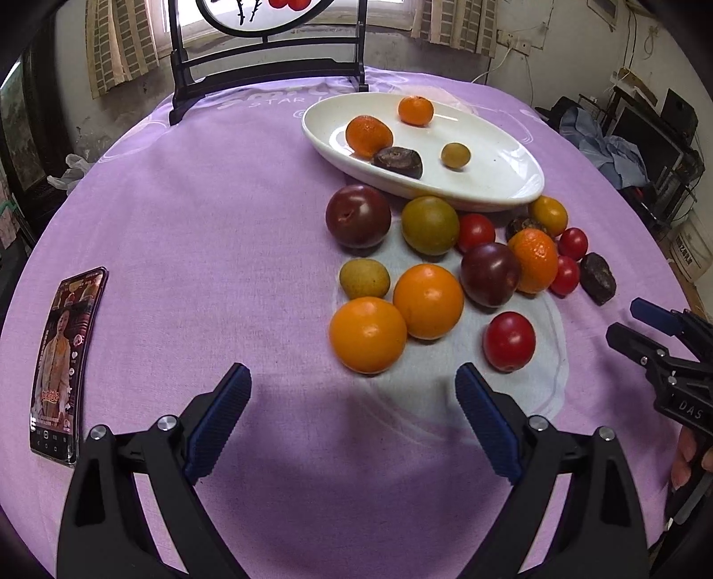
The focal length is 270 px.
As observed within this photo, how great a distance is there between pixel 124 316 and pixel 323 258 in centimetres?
14.8

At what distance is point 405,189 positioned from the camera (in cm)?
17.4

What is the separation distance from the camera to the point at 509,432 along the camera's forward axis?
0.214ft

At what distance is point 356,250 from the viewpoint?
7.01 inches

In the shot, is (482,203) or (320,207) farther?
(320,207)

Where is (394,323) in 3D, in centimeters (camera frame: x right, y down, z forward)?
(1.8, 1.3, 11.8)

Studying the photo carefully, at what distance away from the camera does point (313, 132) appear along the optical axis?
226mm

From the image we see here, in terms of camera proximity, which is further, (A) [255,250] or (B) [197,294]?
(A) [255,250]

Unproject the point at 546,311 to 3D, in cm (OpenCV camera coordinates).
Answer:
(13.6, 1.3, 15.8)

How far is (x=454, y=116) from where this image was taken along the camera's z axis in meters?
0.299

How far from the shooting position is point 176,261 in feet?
0.546

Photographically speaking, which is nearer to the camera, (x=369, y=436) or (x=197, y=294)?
(x=369, y=436)

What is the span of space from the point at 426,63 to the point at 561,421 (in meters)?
1.249

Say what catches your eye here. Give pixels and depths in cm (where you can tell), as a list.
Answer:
- smartphone (65, 360)
- white oval plate (502, 178): 24.3 cm

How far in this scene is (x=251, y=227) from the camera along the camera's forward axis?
7.34 inches

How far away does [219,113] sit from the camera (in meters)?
0.321

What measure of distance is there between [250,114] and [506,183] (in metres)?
0.346

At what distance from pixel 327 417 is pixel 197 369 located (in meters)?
0.075
